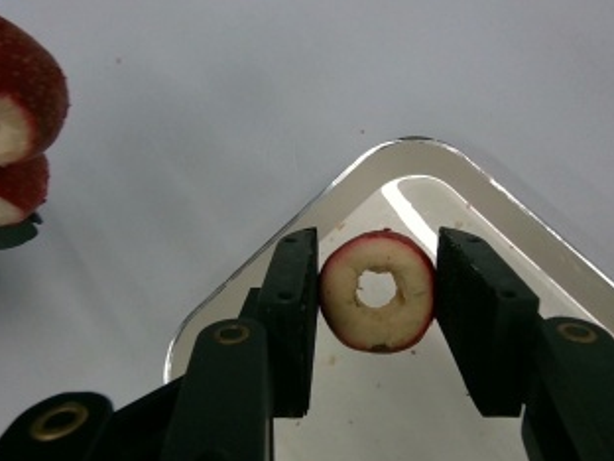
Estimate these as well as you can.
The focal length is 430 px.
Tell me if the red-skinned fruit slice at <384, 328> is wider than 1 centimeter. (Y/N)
Y.
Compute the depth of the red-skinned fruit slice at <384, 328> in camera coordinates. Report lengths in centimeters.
8.3 centimeters, roughly.
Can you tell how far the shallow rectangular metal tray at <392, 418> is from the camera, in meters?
The shallow rectangular metal tray at <392, 418> sits about 0.159 meters away.
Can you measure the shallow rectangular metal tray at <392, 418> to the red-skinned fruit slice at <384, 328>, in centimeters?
Best guess: 9.2 centimeters.
